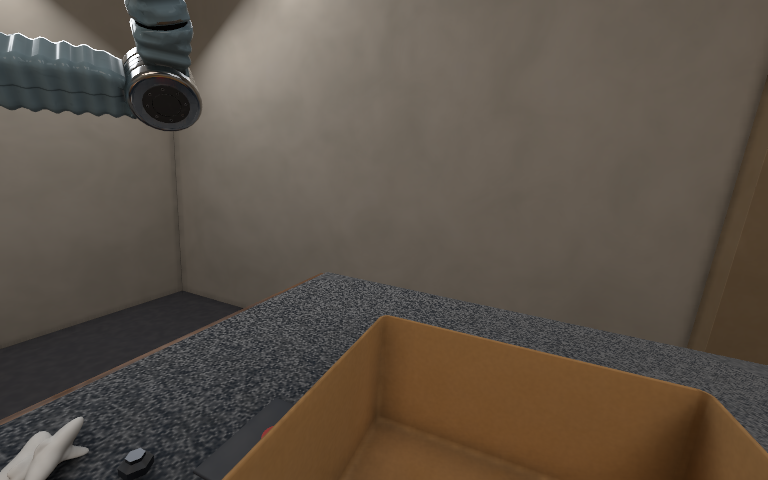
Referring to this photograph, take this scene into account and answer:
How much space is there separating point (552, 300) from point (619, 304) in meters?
0.262

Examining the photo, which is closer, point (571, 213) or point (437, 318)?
point (437, 318)

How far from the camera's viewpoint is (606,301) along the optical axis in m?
1.437

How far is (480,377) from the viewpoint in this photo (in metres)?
0.342

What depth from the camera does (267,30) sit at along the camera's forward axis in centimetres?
186.5

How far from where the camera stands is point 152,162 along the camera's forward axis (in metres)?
2.186

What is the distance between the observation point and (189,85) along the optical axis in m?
0.461

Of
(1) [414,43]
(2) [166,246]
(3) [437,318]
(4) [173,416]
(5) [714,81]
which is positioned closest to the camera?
(4) [173,416]

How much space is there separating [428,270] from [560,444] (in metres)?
1.409

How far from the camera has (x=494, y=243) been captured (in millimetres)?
1579

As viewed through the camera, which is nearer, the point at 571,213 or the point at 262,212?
the point at 571,213

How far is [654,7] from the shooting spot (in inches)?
47.95

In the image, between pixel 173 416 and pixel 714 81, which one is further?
pixel 714 81

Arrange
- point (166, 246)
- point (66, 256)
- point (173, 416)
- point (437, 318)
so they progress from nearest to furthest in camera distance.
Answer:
point (173, 416) < point (437, 318) < point (66, 256) < point (166, 246)

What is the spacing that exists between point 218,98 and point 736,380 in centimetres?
253.7

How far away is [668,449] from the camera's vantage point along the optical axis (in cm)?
29.0

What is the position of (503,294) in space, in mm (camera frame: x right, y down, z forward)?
(592, 270, 1602)

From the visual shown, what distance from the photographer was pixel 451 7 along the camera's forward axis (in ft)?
4.858

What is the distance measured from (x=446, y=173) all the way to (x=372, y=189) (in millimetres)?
413

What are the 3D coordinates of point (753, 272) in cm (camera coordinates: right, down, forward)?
(130.6, 11.5, 114.4)

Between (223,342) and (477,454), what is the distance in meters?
0.423

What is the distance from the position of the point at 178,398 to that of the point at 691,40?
1.855 m

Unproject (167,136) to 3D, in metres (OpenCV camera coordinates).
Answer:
(-1.507, -0.720, 2.252)
